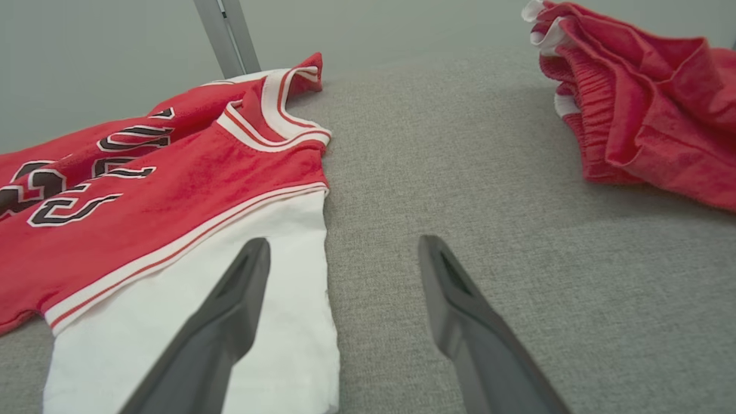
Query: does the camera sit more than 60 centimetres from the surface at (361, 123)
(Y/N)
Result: N.
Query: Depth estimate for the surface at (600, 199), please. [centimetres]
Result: 20.7 centimetres.
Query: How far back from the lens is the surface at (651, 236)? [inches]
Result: 7.4 inches.
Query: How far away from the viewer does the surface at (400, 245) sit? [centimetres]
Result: 19.6 centimetres.
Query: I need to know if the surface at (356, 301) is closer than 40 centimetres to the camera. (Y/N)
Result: Y.
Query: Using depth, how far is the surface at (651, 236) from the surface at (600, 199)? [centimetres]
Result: 2.9 centimetres.
